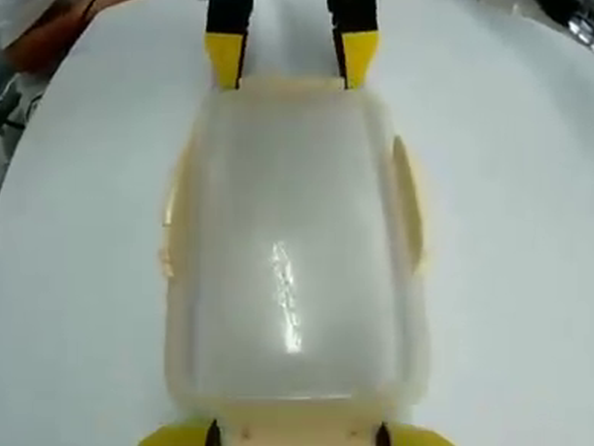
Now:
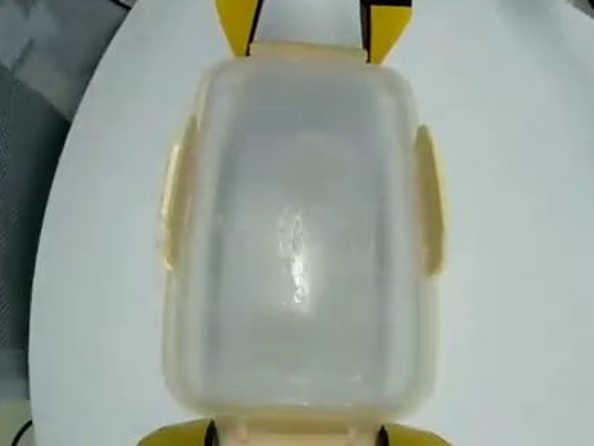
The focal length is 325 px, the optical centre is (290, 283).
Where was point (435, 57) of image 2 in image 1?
[508, 250]
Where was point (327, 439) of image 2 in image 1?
moved
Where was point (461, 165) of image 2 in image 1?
out of view
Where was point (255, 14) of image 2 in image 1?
moved
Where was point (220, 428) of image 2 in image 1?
on the gripper
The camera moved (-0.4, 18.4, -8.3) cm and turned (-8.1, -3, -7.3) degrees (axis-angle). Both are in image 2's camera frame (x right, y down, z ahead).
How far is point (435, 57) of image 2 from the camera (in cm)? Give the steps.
In image 1: (508, 250)
Lens distortion: too large to triangulate
Depth by eye ~ 22.1 cm
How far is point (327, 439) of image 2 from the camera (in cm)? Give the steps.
In image 1: it moved, so can't triangulate
Depth by eye ~ 11.0 cm
